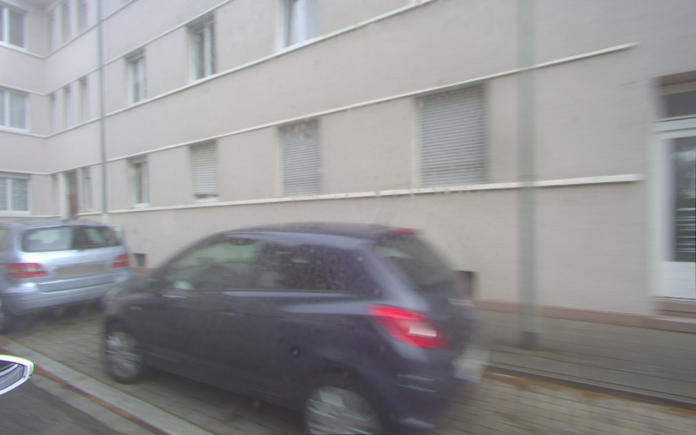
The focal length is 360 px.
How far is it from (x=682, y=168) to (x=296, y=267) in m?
5.01

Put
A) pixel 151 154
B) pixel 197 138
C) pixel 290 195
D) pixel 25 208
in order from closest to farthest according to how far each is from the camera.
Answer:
pixel 290 195
pixel 197 138
pixel 151 154
pixel 25 208

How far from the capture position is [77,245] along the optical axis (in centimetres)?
602

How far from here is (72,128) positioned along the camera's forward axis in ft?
42.3

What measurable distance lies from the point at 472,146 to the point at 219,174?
19.3 ft

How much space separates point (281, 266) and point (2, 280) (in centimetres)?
483

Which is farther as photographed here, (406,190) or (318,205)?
(318,205)

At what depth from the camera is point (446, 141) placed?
5.86m

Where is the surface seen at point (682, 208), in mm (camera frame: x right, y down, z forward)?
(4247, -186, 4519)

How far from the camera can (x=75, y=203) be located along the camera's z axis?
13348mm

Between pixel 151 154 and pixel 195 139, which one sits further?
pixel 151 154

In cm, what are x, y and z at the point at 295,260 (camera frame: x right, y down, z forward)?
(-38, 25, 260)

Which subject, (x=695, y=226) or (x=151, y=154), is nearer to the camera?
(x=695, y=226)

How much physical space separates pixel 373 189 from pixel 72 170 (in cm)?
1277

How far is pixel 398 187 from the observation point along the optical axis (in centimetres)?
615

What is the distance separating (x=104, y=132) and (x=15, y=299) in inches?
330

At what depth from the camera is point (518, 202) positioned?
516 centimetres

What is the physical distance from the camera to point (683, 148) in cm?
447

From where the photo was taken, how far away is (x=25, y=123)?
13774mm

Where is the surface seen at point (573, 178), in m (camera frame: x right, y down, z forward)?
(3.04, -0.58, 4.80)

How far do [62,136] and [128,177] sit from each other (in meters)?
5.00

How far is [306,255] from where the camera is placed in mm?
2400

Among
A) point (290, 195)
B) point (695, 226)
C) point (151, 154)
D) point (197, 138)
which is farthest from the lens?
point (151, 154)
